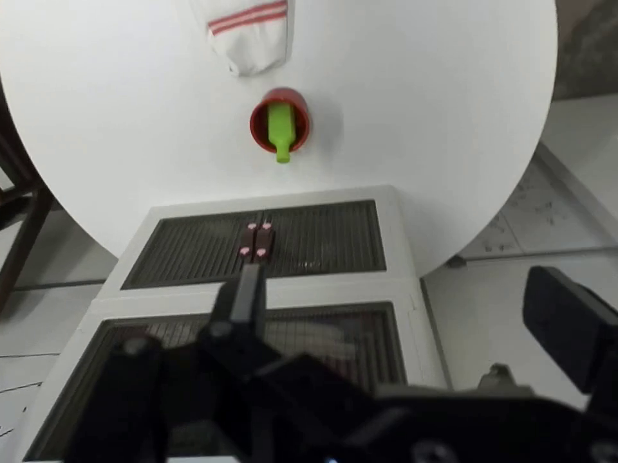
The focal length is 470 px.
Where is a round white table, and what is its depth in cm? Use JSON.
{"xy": [439, 128], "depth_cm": 78.0}
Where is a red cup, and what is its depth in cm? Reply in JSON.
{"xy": [260, 132], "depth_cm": 75.6}
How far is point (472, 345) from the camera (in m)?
0.861
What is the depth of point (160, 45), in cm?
73.5
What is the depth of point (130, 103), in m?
0.790
